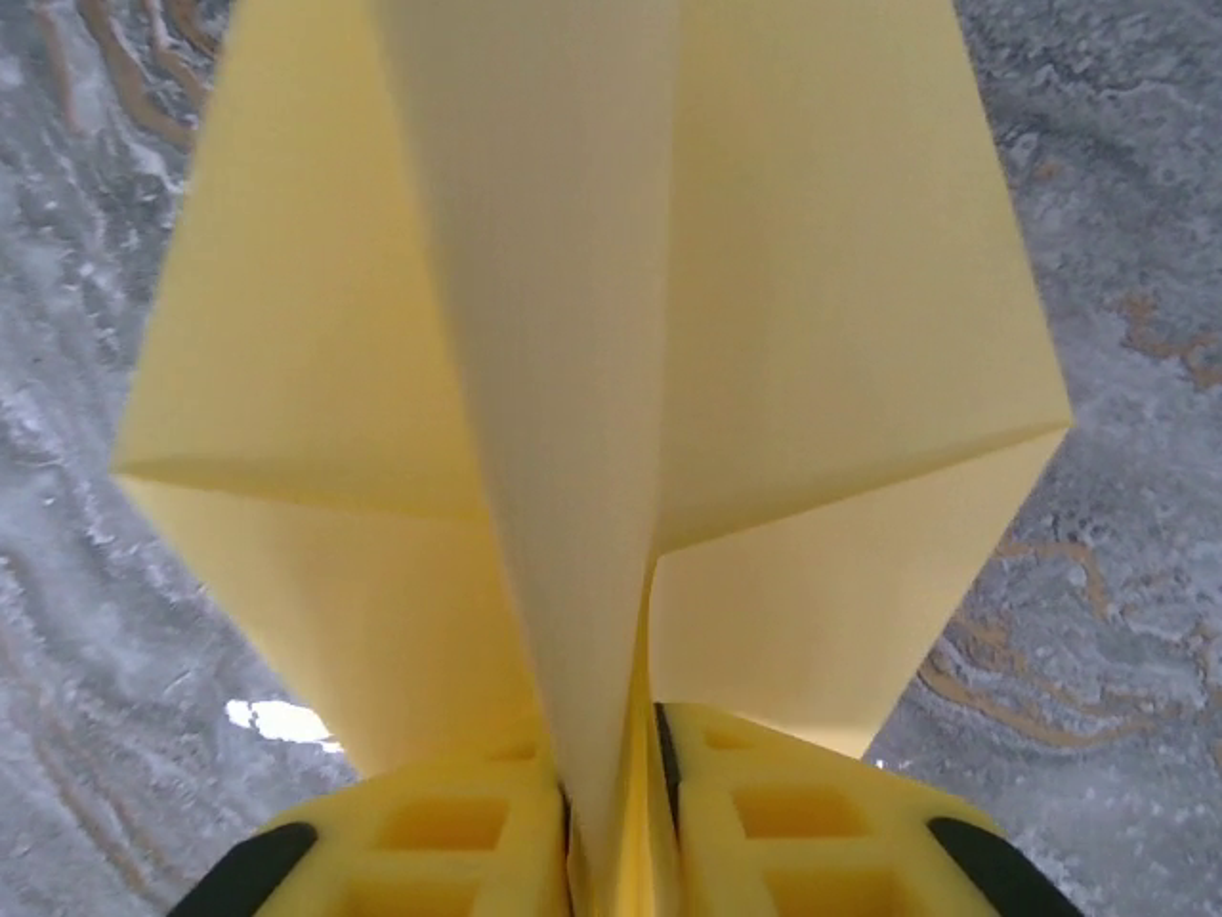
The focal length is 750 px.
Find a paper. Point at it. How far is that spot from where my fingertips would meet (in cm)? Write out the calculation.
Where the fingertips would meet: pixel (622, 741), depth ≈ 9.3 cm
Paper: pixel (434, 415), depth ≈ 8.3 cm
Ahead = object depth − fingertip depth = 8.3 − 9.3 = -1.0 cm
Right of the fingertips ≈ -2.1 cm
Down from the fingertips ≈ -4.0 cm
Straight-line distance = √(ahead² + right² + down²) = √((-1.0)² + (-2.1)² + (-4.0)²) = 4.6 cm
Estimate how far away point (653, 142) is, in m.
0.075
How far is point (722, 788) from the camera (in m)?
0.068
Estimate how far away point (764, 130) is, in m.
0.079
